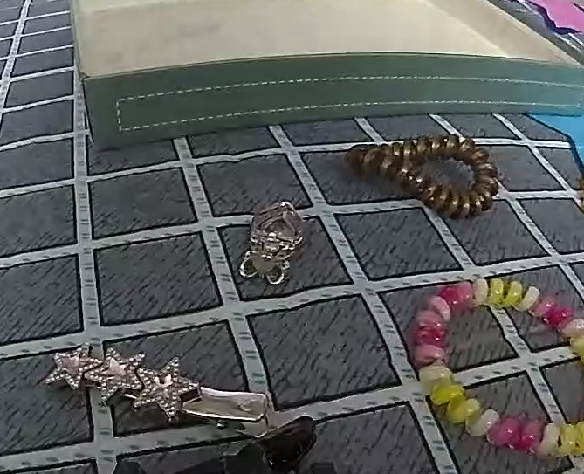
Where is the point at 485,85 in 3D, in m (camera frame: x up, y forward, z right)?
(0.083, 0.265, 0.102)

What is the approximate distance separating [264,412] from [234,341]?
0.03 meters

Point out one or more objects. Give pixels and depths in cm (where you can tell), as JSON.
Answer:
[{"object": "silver ring", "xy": [271, 241]}, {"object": "silver star clip", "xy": [151, 385], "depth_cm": 13.1}, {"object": "empty green tray", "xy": [333, 96], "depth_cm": 24.1}, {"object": "brown spiral hair tie", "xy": [429, 162]}]

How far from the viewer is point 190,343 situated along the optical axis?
15.0cm

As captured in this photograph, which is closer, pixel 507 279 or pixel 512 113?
pixel 507 279

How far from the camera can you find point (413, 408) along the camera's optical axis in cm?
14.2

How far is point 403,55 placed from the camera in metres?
0.24

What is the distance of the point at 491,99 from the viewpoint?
0.901ft

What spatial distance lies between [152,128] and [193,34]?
0.12 m

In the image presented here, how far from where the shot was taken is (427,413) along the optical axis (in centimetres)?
14.1

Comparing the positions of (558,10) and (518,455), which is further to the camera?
(558,10)

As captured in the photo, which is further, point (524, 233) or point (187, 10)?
point (187, 10)

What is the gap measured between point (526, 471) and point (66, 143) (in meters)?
0.22

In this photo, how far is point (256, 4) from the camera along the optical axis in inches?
14.34

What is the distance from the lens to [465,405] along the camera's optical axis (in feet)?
0.45

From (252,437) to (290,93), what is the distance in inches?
6.06

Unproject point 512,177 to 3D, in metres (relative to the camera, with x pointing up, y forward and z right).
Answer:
(0.031, 0.235, 0.102)

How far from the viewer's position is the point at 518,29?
1.132ft
